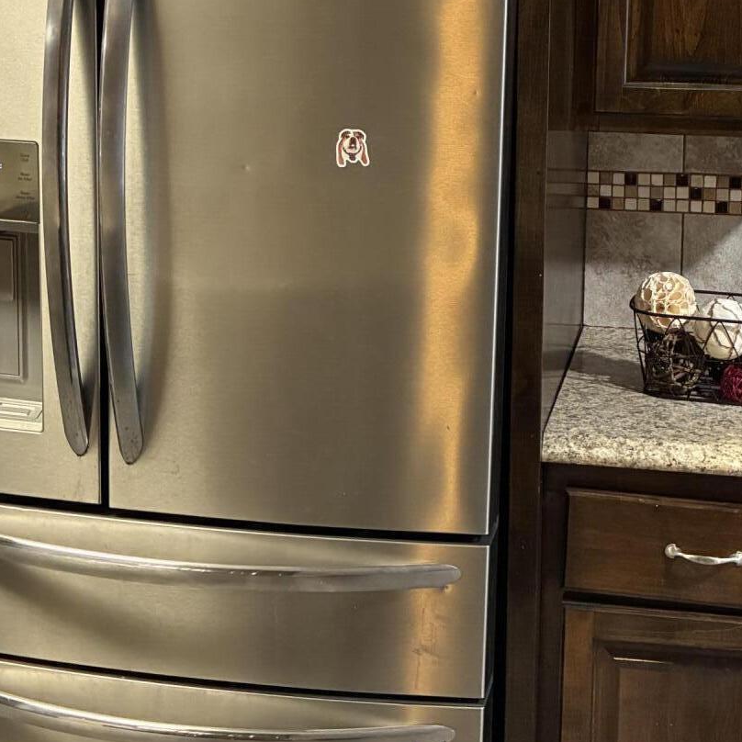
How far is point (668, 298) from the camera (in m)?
2.184
